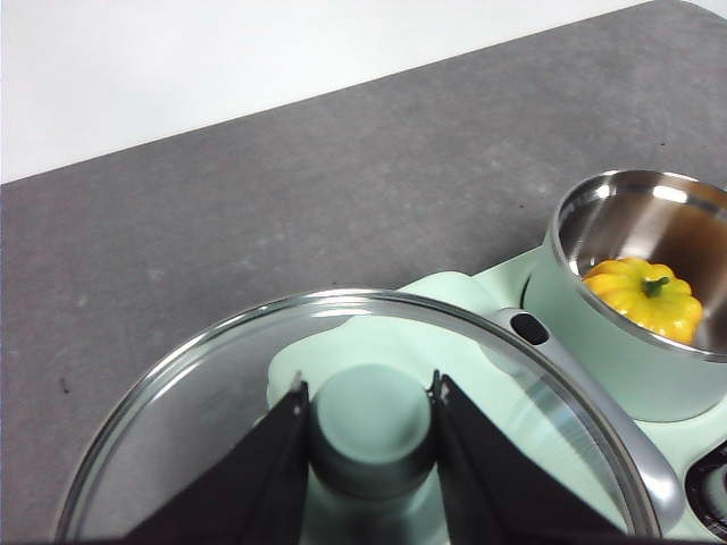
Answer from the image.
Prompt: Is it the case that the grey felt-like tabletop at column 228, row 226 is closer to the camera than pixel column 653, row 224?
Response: No

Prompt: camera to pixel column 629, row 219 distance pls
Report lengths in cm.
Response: Maybe 38.3 cm.

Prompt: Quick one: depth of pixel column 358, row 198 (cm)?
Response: Pixel column 358, row 198 sits about 55.4 cm away.

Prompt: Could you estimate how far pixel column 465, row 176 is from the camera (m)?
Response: That's 0.582 m.

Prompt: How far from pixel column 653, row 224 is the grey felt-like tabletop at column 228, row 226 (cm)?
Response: ~38.0 cm

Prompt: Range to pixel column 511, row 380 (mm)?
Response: It's roughly 178 mm from the lens.

